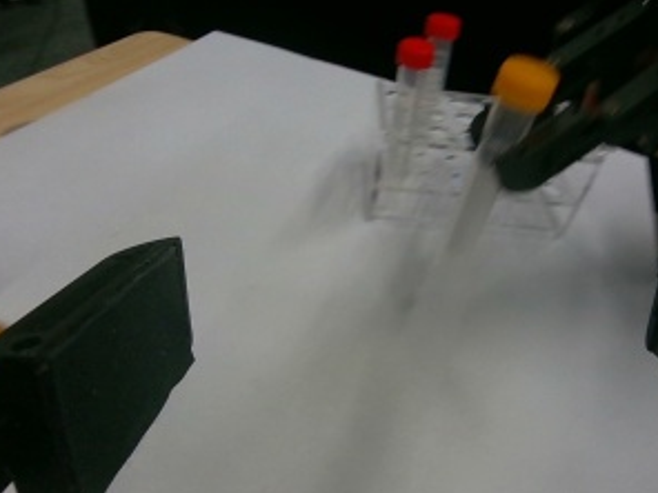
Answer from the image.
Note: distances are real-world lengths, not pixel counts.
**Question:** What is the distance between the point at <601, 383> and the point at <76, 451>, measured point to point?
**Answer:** 28.0 cm

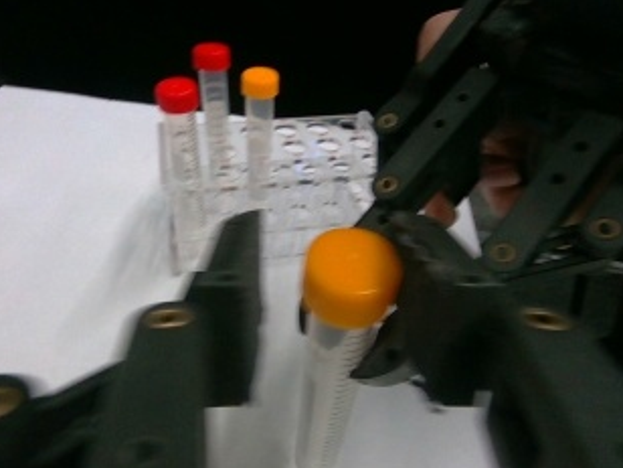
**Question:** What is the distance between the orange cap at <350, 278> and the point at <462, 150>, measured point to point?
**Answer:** 7.2 cm

